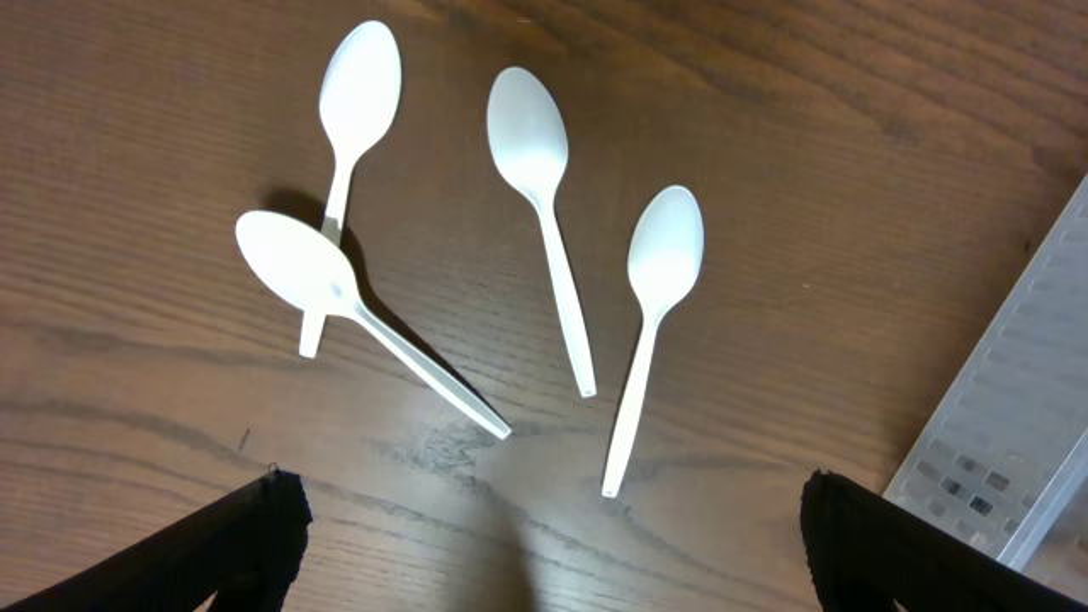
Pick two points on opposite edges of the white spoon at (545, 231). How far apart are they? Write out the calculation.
Actual span ≈ 16.0 cm
Edges: (513, 69), (576, 382)
Span in pixels = √((576 − 513)² + (382 − 69)²) = 319 px
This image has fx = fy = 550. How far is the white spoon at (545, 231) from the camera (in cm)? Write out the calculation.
Distance from the camera = focal length × actual span ÷ span in pixels = 550 × 16.0 ÷ 319 = 27.6 cm
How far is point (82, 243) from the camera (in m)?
0.276
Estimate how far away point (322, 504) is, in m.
0.302
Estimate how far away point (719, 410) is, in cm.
29.7
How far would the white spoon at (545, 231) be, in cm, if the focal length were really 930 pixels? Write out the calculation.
Distance from the camera = focal length × actual span ÷ span in pixels = 930 × 16.0 ÷ 319 = 46.6 cm
